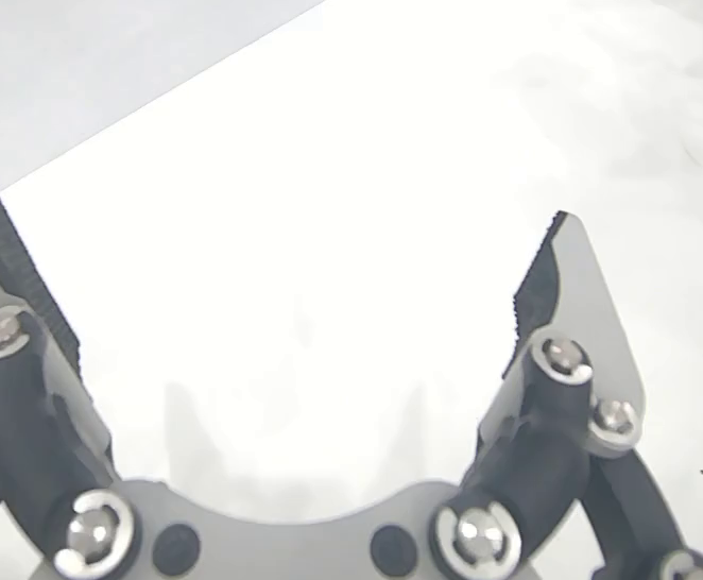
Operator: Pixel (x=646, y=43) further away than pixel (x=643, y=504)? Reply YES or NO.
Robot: YES
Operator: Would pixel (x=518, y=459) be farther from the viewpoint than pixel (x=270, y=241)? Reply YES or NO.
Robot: NO
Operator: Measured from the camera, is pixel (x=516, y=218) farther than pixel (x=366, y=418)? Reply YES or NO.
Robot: YES
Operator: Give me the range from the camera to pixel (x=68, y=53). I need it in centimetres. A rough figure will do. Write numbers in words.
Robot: One hundred ten centimetres
